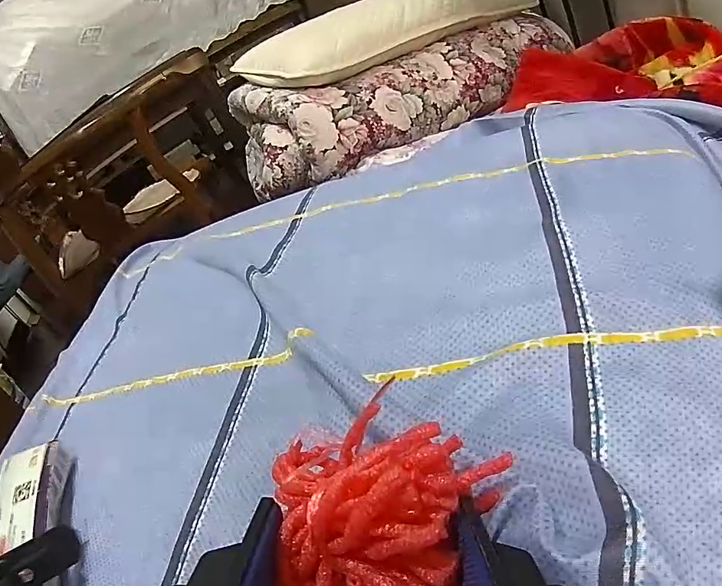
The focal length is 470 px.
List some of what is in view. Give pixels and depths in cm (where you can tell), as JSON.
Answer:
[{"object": "red mesh wad", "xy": [373, 522]}, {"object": "box", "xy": [24, 492], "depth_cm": 18.0}]

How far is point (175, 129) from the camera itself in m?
2.793

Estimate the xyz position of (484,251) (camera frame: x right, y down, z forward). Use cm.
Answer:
(5.5, -2.0, 20.7)

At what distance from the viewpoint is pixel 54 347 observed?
1.988 m

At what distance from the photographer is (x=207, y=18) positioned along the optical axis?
98.42 inches

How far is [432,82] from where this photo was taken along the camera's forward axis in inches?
35.08

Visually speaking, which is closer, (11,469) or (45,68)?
(11,469)

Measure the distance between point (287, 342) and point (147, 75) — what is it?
60.63 inches

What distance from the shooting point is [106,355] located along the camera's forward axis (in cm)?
30.2

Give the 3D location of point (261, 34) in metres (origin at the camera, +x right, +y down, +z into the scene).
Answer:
(-0.623, -1.701, 2.679)

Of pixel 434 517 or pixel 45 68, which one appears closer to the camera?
pixel 434 517

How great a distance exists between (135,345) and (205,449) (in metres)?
0.141

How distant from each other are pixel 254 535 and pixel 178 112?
1633 millimetres

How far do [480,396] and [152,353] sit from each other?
0.676ft

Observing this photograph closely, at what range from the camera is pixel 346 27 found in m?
0.905

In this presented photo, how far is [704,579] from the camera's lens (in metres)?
0.072

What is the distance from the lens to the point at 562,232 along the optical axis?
0.196m

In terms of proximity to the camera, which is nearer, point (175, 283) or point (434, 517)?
point (434, 517)
